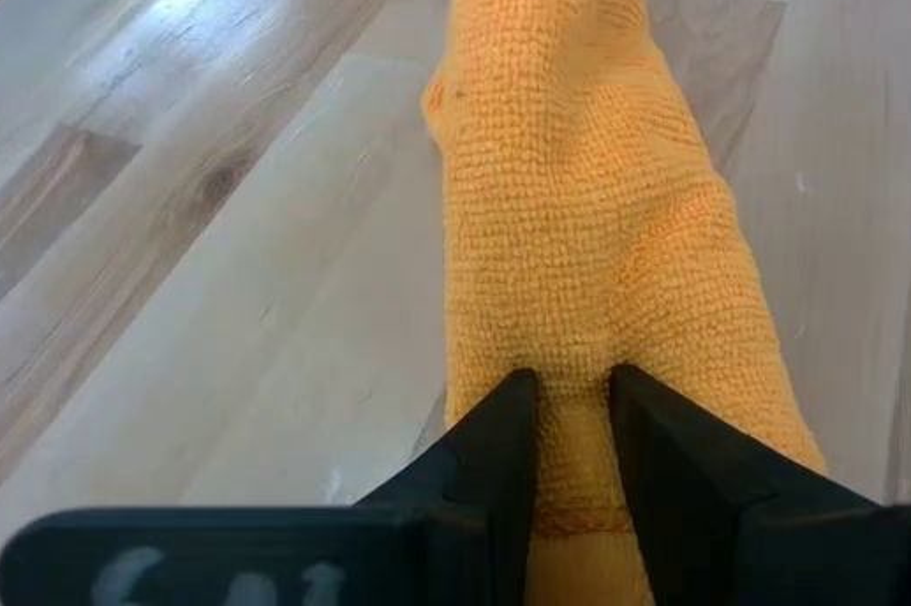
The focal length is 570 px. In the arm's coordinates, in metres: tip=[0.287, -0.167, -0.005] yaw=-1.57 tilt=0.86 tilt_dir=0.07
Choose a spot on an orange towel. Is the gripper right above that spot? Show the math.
Orange towel: pixel (584, 236)
Spot straight below the gripper: (570, 393)
Gap right in the image ≈ 0.004 m
Gap up in the image ≈ 0.025 m
Image right, in the arm's axes = (cos(yaw), sin(yaw)) = (cos(-1.57), sin(-1.57)) = (0.001, -1.000)
Image up, in the arm's axes = (-sin(yaw), cos(yaw)) = (1.000, 0.001)
Move = gap right × image right + gap up × image up = 0.004 × (0.001, -1.000) + 0.025 × (1.000, 0.001) = (0.025, -0.004) m
Goal = tip + move = (0.287, -0.167) + (0.025, -0.004) = (0.312, -0.171) m
Distance to move = √(0.025² + (-0.004)²) = 0.025 m
Lined up (within 0.02 m)? 0.025 ≥ 0.02, so no
